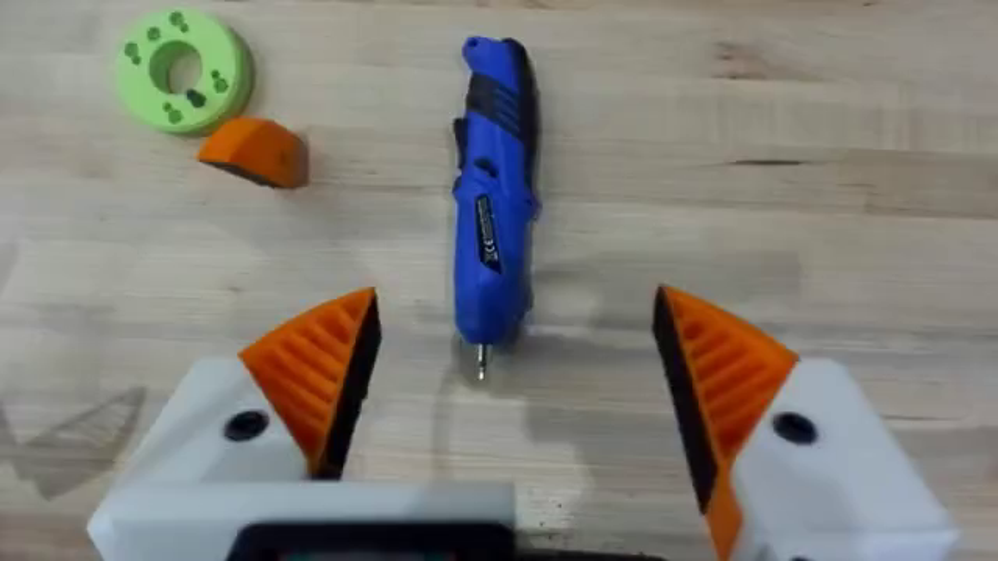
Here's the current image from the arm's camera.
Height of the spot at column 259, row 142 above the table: 5.9 centimeters
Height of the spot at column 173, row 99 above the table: 2.1 centimeters
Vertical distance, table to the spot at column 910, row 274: 0.0 centimeters
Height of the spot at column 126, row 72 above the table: 2.1 centimeters
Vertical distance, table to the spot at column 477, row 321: 4.2 centimeters
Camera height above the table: 40.2 centimeters
